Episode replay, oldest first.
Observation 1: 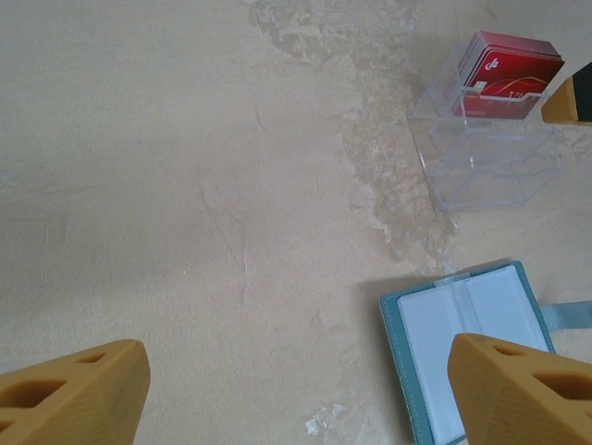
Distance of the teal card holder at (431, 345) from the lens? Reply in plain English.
The image puts the teal card holder at (431, 345) at a depth of 25.0 cm.
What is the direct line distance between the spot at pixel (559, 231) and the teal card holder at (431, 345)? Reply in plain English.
The distance from the spot at pixel (559, 231) to the teal card holder at (431, 345) is 20.6 cm.
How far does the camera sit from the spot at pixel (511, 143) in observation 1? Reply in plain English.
From the look of it, the spot at pixel (511, 143) in observation 1 is 36.5 cm from the camera.
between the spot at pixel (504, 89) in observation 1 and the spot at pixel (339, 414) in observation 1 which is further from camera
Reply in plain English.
Of the spot at pixel (504, 89) in observation 1 and the spot at pixel (339, 414) in observation 1, the camera is farther from the spot at pixel (504, 89) in observation 1.
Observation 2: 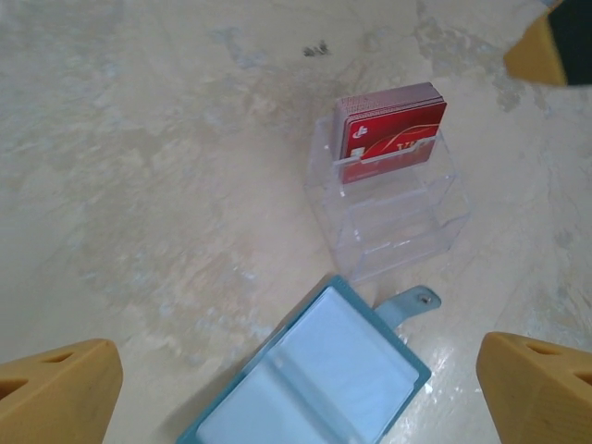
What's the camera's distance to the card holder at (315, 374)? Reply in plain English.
The image puts the card holder at (315, 374) at a depth of 25.2 cm.
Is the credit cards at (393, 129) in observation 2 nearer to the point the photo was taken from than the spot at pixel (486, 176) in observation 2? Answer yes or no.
yes
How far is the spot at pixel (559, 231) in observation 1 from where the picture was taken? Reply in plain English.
The depth at the spot at pixel (559, 231) in observation 1 is 34.9 cm.
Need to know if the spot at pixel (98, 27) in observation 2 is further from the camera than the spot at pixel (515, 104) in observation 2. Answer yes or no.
no
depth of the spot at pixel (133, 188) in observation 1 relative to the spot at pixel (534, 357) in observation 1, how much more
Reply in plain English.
The depth of the spot at pixel (133, 188) in observation 1 exceeds that of the spot at pixel (534, 357) in observation 1 by 15.4 cm.
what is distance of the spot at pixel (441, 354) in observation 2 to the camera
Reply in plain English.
Relative to the camera, the spot at pixel (441, 354) in observation 2 sits at a depth of 28.4 cm.
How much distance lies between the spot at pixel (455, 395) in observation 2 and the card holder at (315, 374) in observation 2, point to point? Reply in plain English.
The spot at pixel (455, 395) in observation 2 and the card holder at (315, 374) in observation 2 are 11.5 cm apart.
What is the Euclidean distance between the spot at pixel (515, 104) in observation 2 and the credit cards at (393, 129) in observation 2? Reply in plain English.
The straight-line distance between the spot at pixel (515, 104) in observation 2 and the credit cards at (393, 129) in observation 2 is 23.6 cm.
